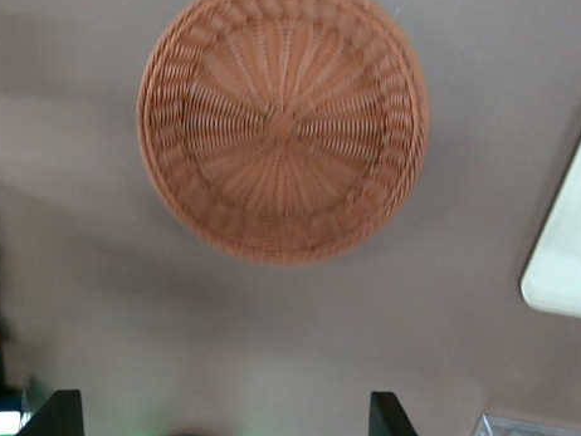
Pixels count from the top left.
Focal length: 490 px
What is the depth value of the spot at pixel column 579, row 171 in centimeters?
54.8cm.
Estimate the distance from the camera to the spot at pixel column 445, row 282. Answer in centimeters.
61.0cm.
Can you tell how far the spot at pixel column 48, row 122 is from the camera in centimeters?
56.1cm.
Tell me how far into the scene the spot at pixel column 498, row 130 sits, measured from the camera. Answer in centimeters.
54.1cm.
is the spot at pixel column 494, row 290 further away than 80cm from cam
No.
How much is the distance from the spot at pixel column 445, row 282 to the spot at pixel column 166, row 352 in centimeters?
38.8cm.
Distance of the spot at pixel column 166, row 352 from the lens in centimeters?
67.1cm.
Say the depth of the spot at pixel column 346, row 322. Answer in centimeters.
63.8cm.
